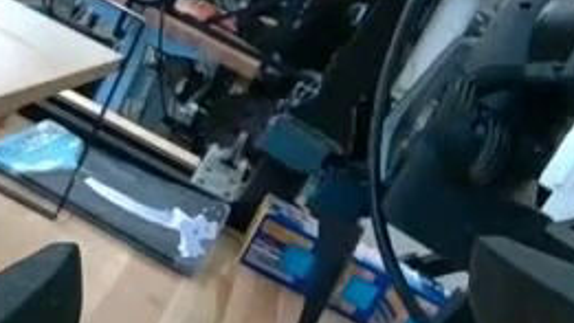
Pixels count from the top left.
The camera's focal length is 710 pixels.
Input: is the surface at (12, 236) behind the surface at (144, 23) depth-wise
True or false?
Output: false
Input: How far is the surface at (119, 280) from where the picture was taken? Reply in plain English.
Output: The z-distance from the camera to the surface at (119, 280) is 0.533 meters.
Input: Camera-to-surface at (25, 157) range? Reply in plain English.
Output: In this image, the depth of the surface at (25, 157) is roughly 0.628 meters.
